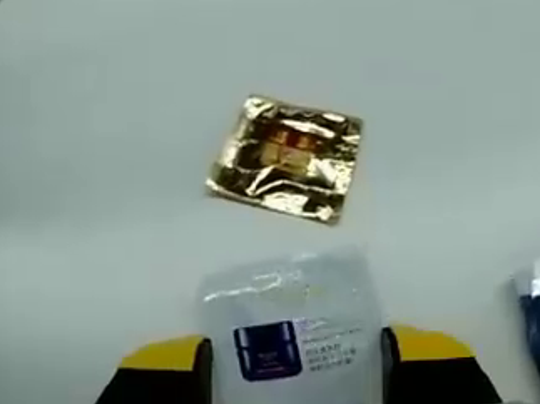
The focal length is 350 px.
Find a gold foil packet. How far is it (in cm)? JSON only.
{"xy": [286, 157], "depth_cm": 17.5}
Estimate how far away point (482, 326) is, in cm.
12.7
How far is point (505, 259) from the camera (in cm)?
14.3
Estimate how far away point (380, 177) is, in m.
0.169
